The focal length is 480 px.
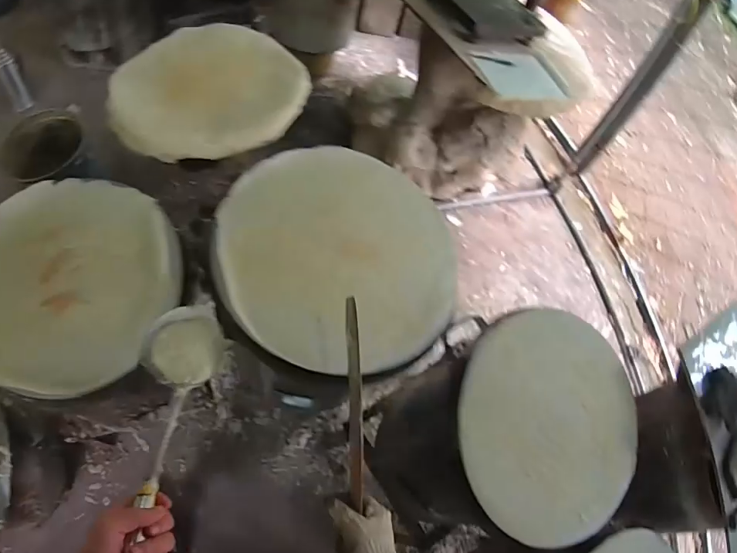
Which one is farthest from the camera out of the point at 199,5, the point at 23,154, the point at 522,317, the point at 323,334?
the point at 199,5

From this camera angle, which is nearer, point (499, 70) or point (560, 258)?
point (499, 70)

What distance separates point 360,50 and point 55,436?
228.6 centimetres

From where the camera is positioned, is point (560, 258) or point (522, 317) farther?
point (560, 258)

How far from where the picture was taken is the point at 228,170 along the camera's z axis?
3.195 feet

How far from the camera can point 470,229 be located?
193.1cm

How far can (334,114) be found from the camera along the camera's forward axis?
2.136m

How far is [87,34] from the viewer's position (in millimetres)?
1681

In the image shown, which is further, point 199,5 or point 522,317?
point 199,5

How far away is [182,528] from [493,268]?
1.471m

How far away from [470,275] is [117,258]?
4.700 ft

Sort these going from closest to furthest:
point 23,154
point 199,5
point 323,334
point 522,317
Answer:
point 323,334
point 522,317
point 23,154
point 199,5

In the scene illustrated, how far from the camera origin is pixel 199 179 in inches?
39.38

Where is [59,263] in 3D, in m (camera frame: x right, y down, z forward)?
(-0.460, -0.024, 0.604)

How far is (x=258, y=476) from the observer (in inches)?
51.38

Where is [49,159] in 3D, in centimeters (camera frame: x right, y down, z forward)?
(-97.6, -38.9, 120.9)

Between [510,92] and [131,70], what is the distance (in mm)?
976

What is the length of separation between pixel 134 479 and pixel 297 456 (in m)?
0.500

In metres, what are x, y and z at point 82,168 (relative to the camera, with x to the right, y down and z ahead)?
(-0.799, -0.325, 1.155)

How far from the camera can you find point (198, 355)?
51.0cm

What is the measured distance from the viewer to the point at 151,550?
0.300 meters

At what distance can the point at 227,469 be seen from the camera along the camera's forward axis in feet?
4.204

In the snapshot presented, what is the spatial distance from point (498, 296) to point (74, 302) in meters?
1.565
